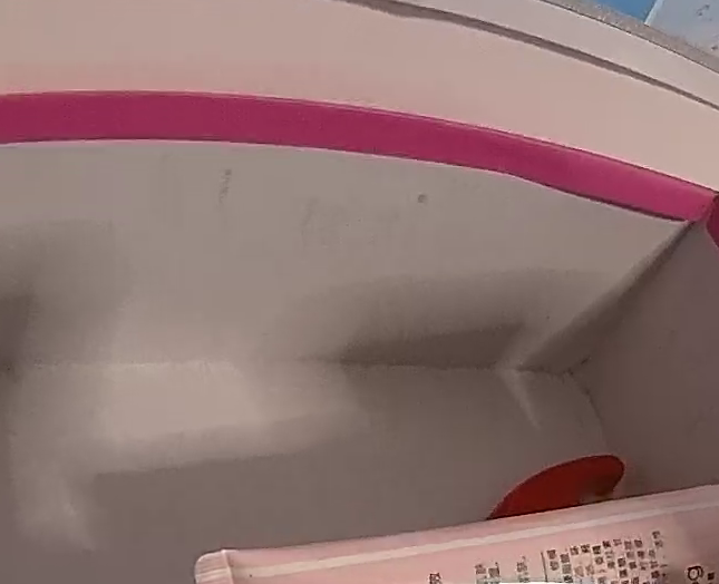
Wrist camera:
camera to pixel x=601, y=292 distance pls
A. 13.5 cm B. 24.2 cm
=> B.
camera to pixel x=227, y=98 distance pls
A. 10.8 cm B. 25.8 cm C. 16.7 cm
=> C.
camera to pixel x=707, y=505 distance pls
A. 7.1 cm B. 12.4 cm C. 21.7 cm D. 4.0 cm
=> B.
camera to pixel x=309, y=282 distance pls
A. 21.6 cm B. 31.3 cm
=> A.
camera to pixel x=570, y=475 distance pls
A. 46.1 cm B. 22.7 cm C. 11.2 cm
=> B.
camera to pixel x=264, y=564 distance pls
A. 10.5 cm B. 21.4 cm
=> A.
